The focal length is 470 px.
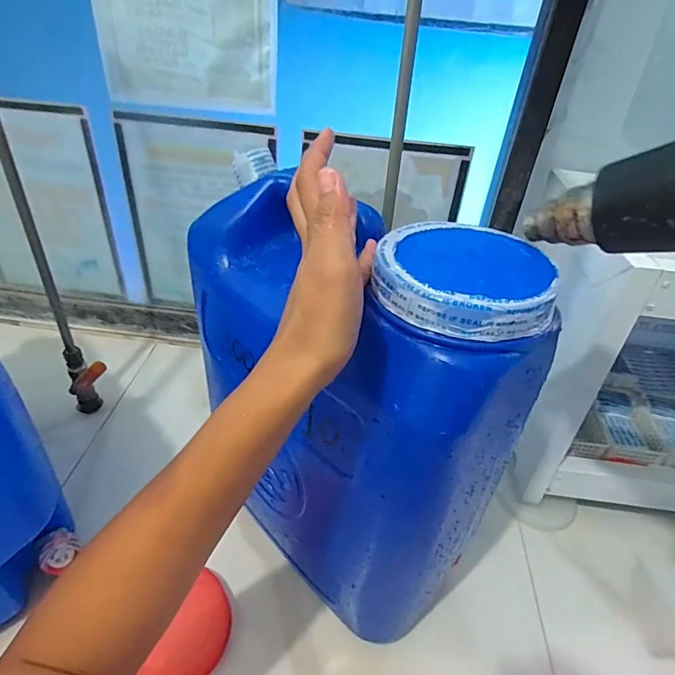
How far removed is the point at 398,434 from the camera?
0.32 meters

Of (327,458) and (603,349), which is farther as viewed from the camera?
(603,349)

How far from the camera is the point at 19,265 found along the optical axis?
2.801ft

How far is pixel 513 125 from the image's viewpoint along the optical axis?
2.081ft

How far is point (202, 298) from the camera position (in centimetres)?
44.6

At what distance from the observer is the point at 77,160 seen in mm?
705

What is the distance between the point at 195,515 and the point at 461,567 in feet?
1.38

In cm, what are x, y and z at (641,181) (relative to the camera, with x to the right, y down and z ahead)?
(15.5, -8.0, 24.0)

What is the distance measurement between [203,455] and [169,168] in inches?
23.54

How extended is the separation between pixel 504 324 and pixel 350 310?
3.79 inches

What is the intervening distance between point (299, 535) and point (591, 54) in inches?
26.72

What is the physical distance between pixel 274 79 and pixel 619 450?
26.13 inches

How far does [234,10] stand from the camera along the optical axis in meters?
0.59

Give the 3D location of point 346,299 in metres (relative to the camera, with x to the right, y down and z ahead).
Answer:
(0.004, -0.019, 0.232)

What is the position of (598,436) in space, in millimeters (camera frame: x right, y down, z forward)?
(352, 133, 634)

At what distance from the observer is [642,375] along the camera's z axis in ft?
2.44

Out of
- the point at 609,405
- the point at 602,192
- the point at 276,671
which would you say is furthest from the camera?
the point at 609,405

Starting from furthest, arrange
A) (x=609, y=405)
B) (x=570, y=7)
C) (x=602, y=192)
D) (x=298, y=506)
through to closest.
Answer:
(x=609, y=405)
(x=570, y=7)
(x=298, y=506)
(x=602, y=192)

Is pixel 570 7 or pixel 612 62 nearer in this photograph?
pixel 570 7

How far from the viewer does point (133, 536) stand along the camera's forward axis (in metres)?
0.25

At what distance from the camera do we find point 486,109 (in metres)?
0.72

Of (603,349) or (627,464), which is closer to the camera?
(603,349)

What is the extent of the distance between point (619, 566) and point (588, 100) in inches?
23.82
